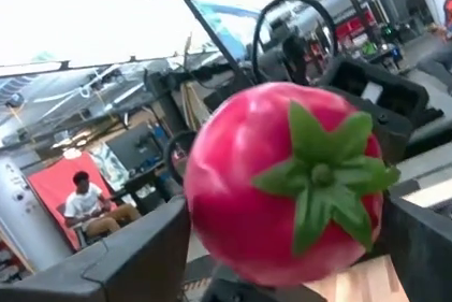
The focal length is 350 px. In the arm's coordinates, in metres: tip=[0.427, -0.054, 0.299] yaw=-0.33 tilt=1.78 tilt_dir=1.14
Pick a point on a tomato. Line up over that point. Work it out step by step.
Tomato: at (288, 175)
Where the gripper would land: (288, 211)
Gap right in the picture: about 0.005 m
Gap up in the picture: about -0.011 m, after correcting for the viewing angle (in raw pixels, the point is above the landing spot)
Picture right, in the arm's axes = (cos(yaw), sin(yaw)) = (cos(-0.33), sin(-0.33)) = (0.946, -0.324)
Picture up, in the arm's axes = (-sin(yaw), cos(yaw)) = (0.324, 0.946)
Move = gap right * picture right + gap up * picture up = 0.005 * (0.946, -0.324) + (-0.011) * (0.324, 0.946) = (0.001, -0.012) m
New position = tip + move = (0.427, -0.054) + (0.001, -0.012) = (0.428, -0.066) m
Length of the move = sqrt(0.001^2 + (-0.012)^2) = 0.012 m
Lined up before the move (within 0.02 m)? 0.012 < 0.02, so yes
